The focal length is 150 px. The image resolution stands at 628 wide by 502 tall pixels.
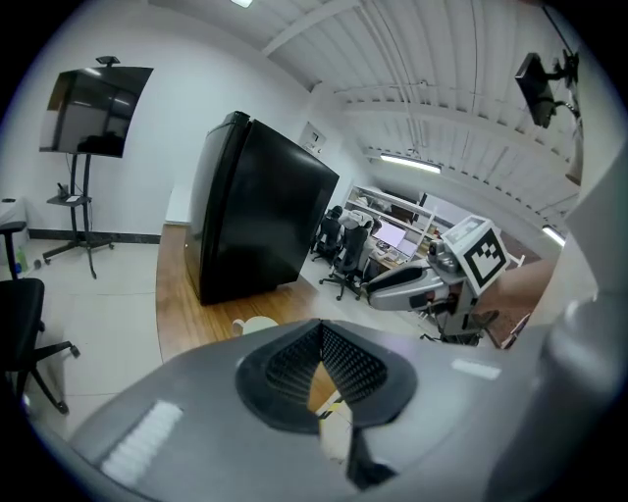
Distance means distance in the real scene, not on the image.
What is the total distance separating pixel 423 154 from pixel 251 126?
3498 mm

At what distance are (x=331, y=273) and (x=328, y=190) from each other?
2.23m

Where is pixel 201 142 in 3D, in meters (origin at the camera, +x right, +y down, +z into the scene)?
(-1.282, -1.209, 1.188)

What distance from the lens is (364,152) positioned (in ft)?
10.55

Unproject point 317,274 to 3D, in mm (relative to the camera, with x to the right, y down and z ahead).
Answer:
(21, 403, 2479)

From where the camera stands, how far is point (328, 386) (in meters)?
0.29

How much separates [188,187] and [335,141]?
7.770 feet

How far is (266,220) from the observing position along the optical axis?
0.38m

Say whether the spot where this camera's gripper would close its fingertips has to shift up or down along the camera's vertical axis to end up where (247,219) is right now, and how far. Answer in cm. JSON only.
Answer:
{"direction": "up", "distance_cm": 12.9}

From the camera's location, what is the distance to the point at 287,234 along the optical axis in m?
0.46

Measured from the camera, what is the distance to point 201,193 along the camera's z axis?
29.8 centimetres

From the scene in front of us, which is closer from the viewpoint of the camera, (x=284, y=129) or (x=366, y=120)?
(x=284, y=129)

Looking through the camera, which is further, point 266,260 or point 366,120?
point 366,120

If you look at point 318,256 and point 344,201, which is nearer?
point 318,256

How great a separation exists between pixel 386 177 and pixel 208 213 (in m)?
4.51

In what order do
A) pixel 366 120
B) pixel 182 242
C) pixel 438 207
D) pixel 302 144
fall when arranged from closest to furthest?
pixel 182 242
pixel 302 144
pixel 366 120
pixel 438 207

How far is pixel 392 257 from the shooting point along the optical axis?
212.5 centimetres

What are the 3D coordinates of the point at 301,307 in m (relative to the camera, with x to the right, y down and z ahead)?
(-0.055, 0.217, 0.537)

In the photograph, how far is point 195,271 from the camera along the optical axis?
33.9 cm

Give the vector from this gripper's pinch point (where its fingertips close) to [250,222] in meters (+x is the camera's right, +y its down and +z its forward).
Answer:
(-0.170, -0.124, 0.236)

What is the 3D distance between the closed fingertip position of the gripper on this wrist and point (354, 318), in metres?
1.91

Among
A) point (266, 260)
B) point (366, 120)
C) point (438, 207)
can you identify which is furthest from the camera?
point (438, 207)

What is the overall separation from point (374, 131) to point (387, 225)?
194.9 cm

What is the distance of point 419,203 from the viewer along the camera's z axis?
12.346ft

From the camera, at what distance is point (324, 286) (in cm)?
219.6

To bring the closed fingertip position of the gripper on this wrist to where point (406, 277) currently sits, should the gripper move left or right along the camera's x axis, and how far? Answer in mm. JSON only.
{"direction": "right", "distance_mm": 140}

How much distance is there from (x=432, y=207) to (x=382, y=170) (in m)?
1.73
